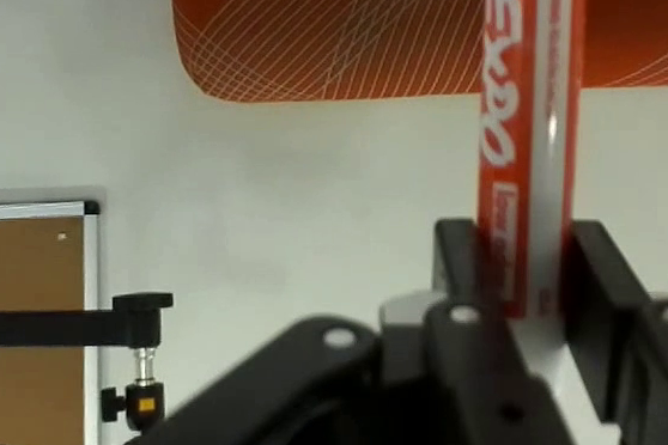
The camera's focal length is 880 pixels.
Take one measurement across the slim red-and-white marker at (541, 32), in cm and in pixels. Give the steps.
Physical span ≈ 1.7 cm
Edge pixels: (484, 31), (582, 34)
Apparent span = √((582 − 484)² + (34 − 31)²) = 98 px
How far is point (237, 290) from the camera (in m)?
1.245
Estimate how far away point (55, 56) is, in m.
1.257
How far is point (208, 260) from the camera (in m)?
1.247
